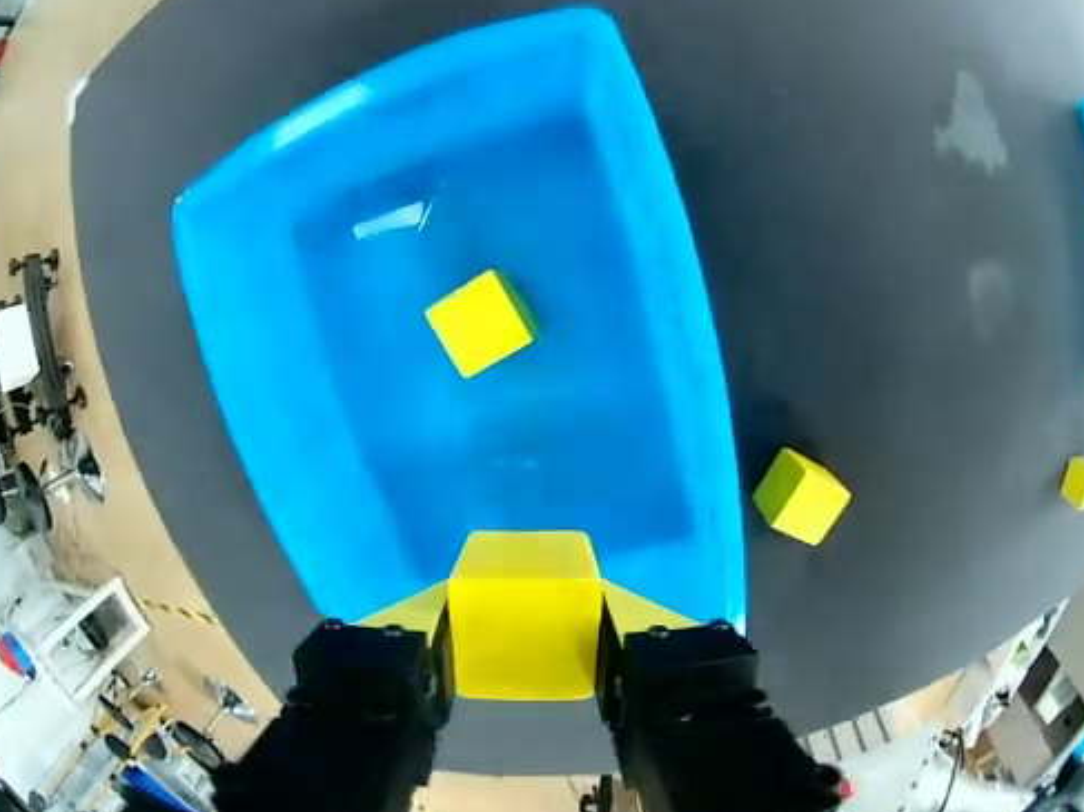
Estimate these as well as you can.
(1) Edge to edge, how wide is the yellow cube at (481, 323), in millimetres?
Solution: 33 mm.
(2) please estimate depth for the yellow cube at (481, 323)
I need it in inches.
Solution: 6.6 in.
